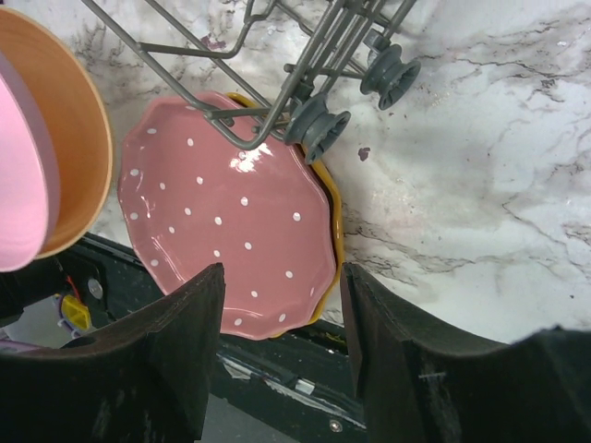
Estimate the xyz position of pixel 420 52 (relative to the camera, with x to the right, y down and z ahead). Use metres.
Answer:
(0.070, -0.099, 0.206)

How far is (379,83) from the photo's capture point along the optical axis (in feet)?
0.601

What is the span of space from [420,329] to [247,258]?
0.220 metres

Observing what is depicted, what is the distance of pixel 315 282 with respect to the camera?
10.18 inches

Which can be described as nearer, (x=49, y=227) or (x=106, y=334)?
(x=106, y=334)

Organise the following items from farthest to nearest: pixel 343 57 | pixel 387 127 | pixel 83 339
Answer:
pixel 387 127 > pixel 343 57 > pixel 83 339

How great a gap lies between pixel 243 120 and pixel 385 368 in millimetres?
193

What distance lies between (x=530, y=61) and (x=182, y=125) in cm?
22.0

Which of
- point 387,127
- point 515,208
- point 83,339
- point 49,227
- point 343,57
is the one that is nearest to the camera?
point 83,339

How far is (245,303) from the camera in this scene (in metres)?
0.307

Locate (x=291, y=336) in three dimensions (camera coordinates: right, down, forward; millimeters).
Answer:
(-6, 101, 326)

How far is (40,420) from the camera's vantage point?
0.165ft

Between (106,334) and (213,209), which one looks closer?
(106,334)

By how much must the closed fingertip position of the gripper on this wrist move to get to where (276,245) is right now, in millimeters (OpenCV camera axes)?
(-10, -3, 123)

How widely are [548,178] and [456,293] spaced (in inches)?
3.49

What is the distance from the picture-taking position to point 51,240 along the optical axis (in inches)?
11.35

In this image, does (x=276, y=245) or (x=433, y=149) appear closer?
(x=433, y=149)

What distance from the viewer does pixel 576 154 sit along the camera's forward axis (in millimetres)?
184

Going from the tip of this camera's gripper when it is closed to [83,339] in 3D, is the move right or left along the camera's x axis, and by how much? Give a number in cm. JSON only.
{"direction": "left", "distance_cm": 4.1}

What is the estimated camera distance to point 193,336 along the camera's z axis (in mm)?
107

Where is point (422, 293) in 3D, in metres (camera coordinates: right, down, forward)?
(0.086, 0.048, 0.249)

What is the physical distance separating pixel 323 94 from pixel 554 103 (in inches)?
4.84

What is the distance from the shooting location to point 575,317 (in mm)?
206

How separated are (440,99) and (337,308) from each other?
0.170 meters

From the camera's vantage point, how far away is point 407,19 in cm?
20.4

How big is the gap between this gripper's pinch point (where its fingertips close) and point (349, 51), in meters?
0.106

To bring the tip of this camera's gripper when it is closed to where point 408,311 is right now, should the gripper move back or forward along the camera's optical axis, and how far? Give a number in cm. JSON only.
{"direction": "back", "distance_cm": 5.7}
